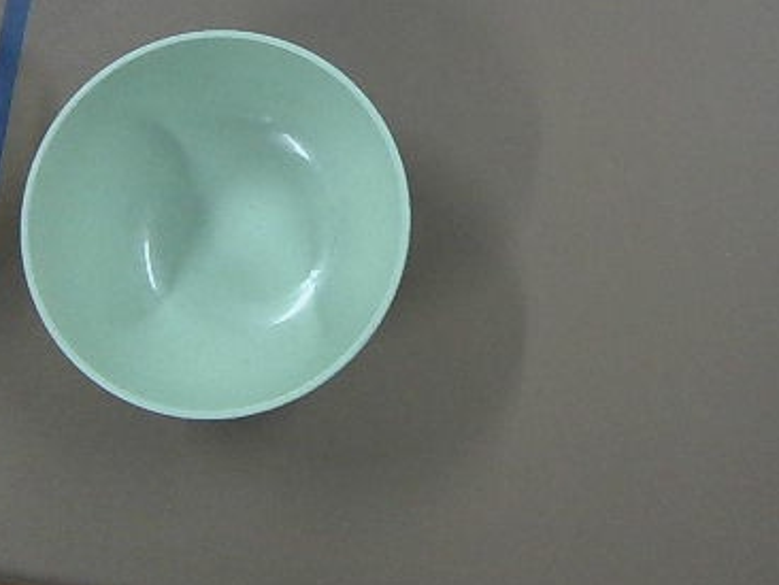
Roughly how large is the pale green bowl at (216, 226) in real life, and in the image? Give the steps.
Real span ~ 13.3 cm
Edge pixels: (128, 398), (302, 50)
Span in the image = sqrt((302 - 128)**2 + (398 - 50)**2) = 389 px
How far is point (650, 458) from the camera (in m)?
0.380
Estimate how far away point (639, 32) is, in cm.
40.4
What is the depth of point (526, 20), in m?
0.405
